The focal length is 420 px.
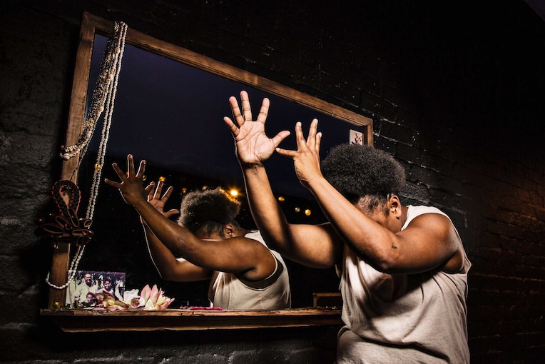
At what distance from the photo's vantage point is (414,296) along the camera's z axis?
1512 millimetres

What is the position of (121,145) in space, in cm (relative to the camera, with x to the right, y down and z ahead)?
(-57, -14, 160)

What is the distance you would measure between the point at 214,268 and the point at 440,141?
1972mm

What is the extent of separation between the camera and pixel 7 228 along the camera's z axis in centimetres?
139

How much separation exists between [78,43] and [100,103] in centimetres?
22

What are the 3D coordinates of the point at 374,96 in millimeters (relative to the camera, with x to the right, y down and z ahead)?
(625, -523, 2570)

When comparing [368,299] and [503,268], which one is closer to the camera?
[368,299]

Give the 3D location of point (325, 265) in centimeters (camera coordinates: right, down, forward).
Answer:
(22, 35, 174)

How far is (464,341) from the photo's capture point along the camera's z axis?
5.09 ft

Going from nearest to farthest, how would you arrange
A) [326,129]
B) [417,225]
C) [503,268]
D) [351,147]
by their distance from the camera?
1. [417,225]
2. [351,147]
3. [326,129]
4. [503,268]

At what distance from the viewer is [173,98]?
5.70 feet

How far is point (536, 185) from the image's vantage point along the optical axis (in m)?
3.70

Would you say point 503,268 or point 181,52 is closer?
point 181,52

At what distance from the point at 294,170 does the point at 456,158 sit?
152cm

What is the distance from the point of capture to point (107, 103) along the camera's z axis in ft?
5.21

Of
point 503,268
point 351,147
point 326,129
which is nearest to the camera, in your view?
point 351,147

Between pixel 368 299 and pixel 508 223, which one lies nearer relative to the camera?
pixel 368 299

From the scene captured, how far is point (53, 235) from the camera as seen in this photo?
1.34 meters

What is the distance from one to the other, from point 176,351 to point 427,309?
96cm

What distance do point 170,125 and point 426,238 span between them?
1.07 m

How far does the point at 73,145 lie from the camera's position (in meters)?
1.47

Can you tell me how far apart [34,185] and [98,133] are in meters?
0.28

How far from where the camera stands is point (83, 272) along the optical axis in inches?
57.5
